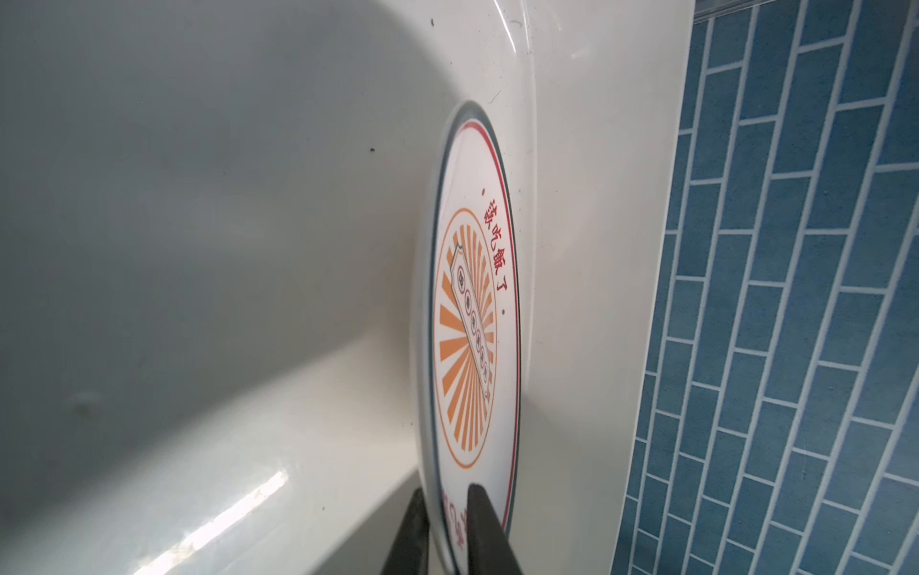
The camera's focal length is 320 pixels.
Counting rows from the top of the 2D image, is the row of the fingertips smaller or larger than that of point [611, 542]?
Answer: smaller
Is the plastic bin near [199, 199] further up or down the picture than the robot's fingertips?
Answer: up
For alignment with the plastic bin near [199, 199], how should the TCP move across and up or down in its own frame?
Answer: left: 0.060 metres; up: 0.076 metres
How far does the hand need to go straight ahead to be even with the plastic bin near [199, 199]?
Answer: about 0.022 metres
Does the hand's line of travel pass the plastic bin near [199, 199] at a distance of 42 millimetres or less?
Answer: no
